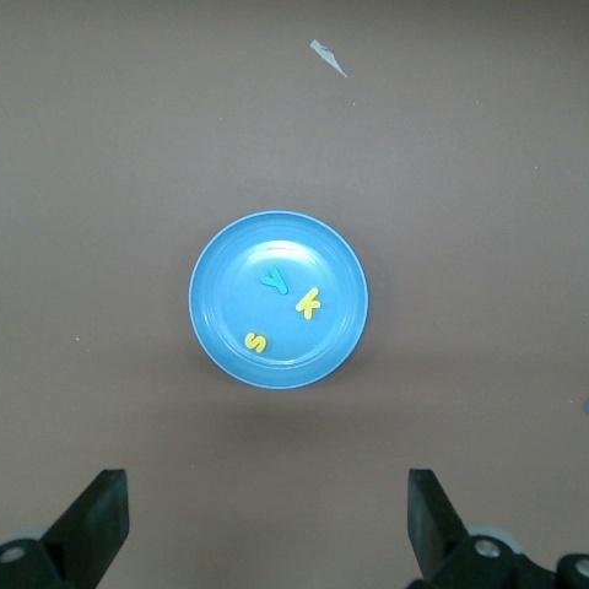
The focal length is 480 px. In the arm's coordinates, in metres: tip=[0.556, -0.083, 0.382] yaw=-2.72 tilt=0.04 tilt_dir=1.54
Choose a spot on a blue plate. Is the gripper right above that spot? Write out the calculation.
Blue plate: pixel (277, 287)
Spot straight below the gripper: (297, 312)
Offset right in the picture ≈ -0.020 m
Offset up in the picture ≈ 0.028 m
Picture right, in the arm's axes = (cos(yaw), sin(yaw)) = (cos(-2.72), sin(-2.72)) = (-0.912, -0.409)
Picture up, in the arm's axes = (-sin(yaw), cos(yaw)) = (0.409, -0.912)
Move = offset right · picture right + offset up · picture up = -0.020 · (-0.912, -0.409) + 0.028 · (0.409, -0.912) = (0.030, -0.017) m
Goal = tip + move = (0.556, -0.083) + (0.030, -0.017) = (0.586, -0.100) m
Distance to move = √(0.030² + (-0.017)²) = 0.034 m
Lined up (within 0.02 m)? 0.034 ≥ 0.02, so no
